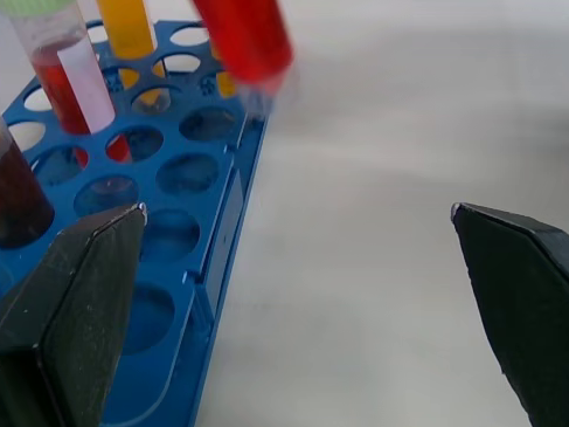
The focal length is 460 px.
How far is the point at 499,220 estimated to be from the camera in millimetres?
88

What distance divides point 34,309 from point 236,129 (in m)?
0.167

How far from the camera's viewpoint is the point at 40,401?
0.060m

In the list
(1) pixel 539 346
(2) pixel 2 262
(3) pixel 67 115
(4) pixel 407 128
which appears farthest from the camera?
(4) pixel 407 128

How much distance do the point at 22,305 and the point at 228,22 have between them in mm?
130

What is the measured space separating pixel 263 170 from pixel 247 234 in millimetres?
47

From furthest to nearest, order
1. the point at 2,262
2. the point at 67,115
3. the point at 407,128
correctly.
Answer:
the point at 407,128
the point at 67,115
the point at 2,262

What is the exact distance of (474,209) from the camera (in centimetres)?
9.7

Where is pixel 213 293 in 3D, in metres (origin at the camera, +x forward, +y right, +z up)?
(0.186, -0.029, -0.032)

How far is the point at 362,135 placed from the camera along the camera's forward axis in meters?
0.277

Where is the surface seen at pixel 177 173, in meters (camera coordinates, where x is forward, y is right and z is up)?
(0.211, -0.050, 0.018)

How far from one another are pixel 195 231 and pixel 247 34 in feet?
0.256

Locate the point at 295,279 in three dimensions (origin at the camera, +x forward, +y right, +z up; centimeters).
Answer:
(21.4, 0.5, -3.0)

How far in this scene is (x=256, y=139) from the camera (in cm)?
27.2

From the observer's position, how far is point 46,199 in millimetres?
180

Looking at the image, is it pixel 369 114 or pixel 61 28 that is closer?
pixel 61 28

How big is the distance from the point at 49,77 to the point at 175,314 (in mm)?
122

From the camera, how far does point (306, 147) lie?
0.897ft

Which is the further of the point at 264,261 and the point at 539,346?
the point at 264,261

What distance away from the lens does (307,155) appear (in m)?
0.269

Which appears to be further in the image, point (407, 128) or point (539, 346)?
point (407, 128)

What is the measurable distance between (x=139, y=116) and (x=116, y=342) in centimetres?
16.9

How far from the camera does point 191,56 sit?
27.4cm
